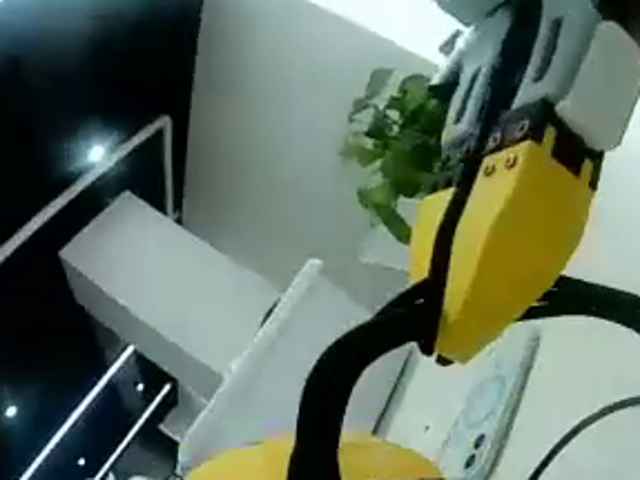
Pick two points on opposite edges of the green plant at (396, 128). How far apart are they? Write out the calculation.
Real size ≈ 29.6 cm
Edges: (375, 220), (409, 76)
Size in pixels = √((409 − 375)² + (220 − 76)²) = 148 px
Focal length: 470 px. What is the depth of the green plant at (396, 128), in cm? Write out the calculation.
Depth = focal length × real size / size in pixels = 470 × 29.6 / 148 = 94.0 cm
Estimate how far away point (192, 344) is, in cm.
277.4
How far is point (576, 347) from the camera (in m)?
0.298
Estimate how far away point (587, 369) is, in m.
0.267
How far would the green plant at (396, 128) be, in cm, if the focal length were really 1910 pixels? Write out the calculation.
Depth = focal length × real size / size in pixels = 1910 × 29.6 / 148 = 382.0 cm
